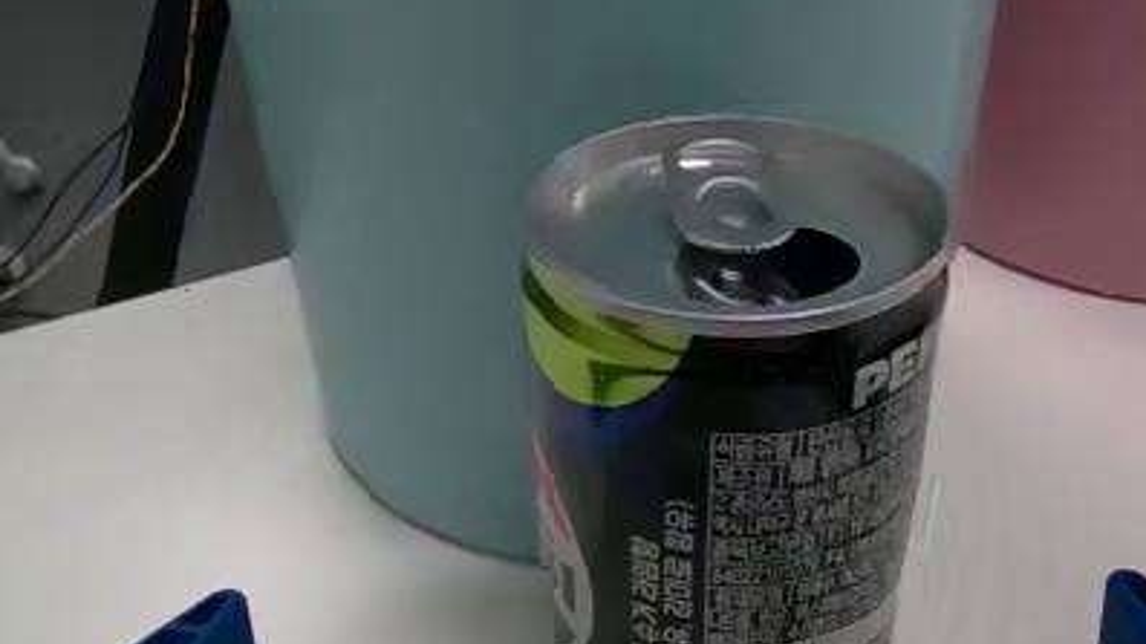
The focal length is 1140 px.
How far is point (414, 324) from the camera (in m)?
0.202
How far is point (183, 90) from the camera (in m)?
0.609
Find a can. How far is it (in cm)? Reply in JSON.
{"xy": [734, 495], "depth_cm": 12.8}
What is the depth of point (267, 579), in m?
0.225
